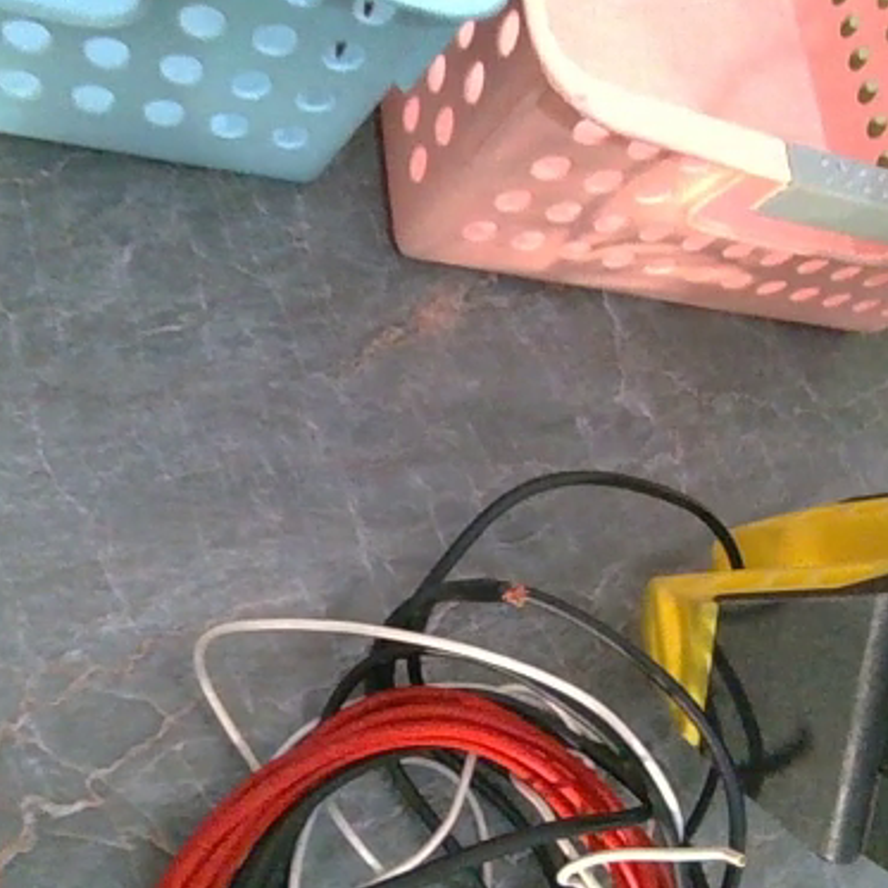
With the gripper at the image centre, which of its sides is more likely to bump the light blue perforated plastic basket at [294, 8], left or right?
Left.
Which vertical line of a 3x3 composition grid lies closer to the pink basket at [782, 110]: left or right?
Right.
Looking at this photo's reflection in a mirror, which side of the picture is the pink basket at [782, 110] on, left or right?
Left.
